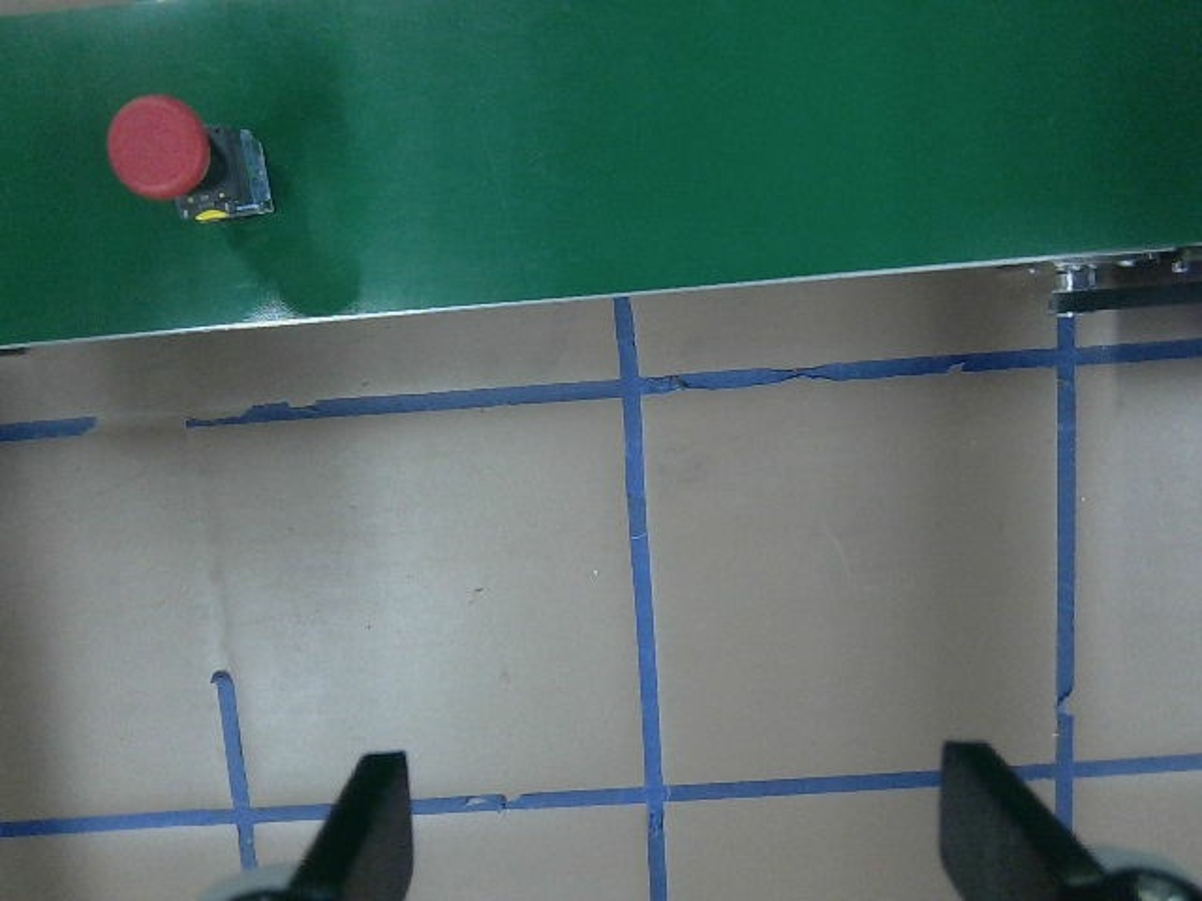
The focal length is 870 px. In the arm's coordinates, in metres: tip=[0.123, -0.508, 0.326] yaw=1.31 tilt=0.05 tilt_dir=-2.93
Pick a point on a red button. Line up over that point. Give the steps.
Red button: at (156, 132)
Going straight down, the gripper lands at: (642, 514)
Gap right in the image ≈ -0.190 m
Gap up in the image ≈ 0.176 m
Image right, in the arm's axes = (cos(yaw), sin(yaw)) = (cos(1.31), sin(1.31)) = (0.258, 0.966)
Image up, in the arm's axes = (-sin(yaw), cos(yaw)) = (-0.966, 0.258)
Move = gap right · image right + gap up · image up = -0.190 · (0.258, 0.966) + 0.176 · (-0.966, 0.258) = (-0.219, -0.138) m
Goal = tip + move = (0.123, -0.508) + (-0.219, -0.138) = (-0.096, -0.646) m
Distance to move = √((-0.219)² + (-0.138)²) = 0.259 m
Lined up before moving (within 0.02 m)? 0.259 ≥ 0.02, so no
